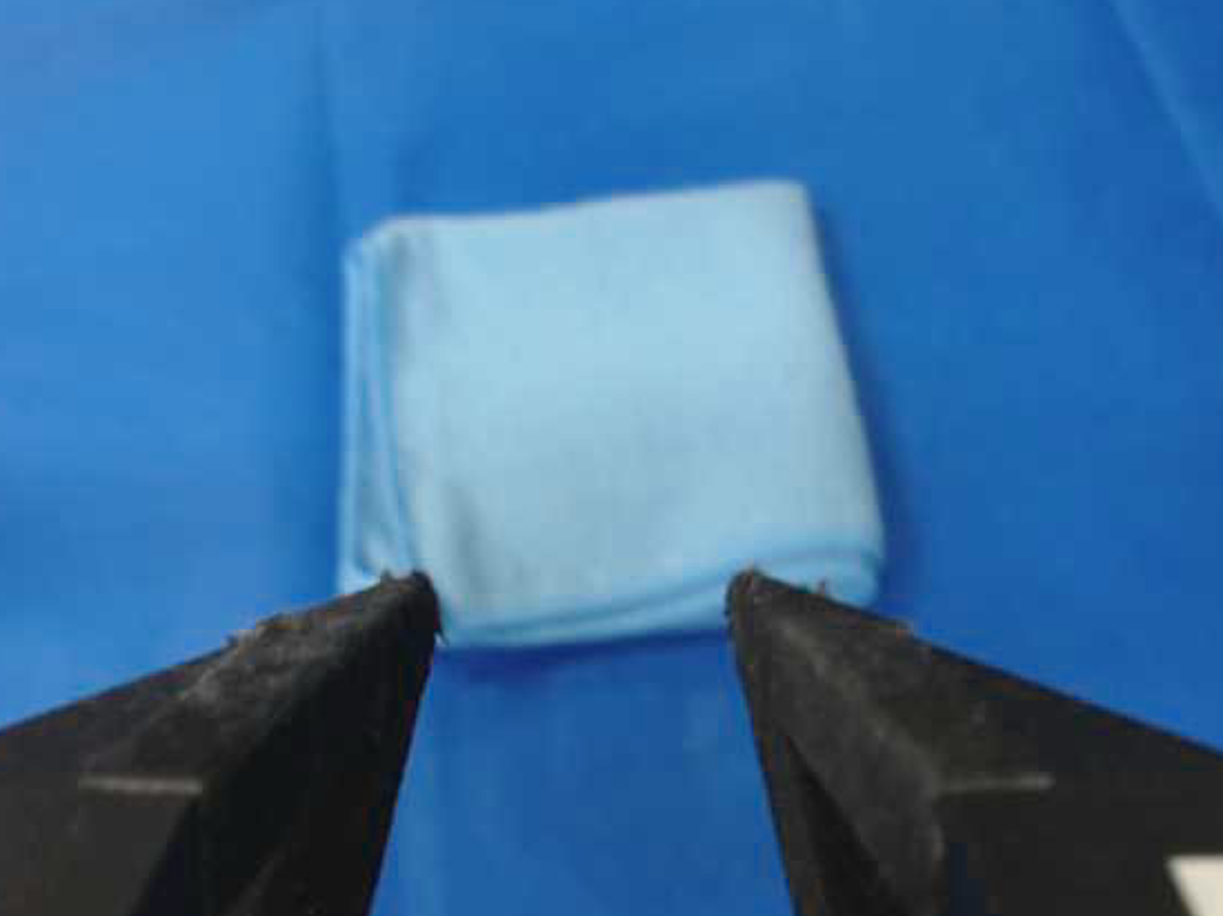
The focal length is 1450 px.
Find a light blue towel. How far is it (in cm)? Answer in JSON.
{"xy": [612, 410], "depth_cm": 41.4}
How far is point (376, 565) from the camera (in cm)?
39.2
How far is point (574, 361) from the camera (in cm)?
42.5
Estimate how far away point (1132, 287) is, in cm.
44.1
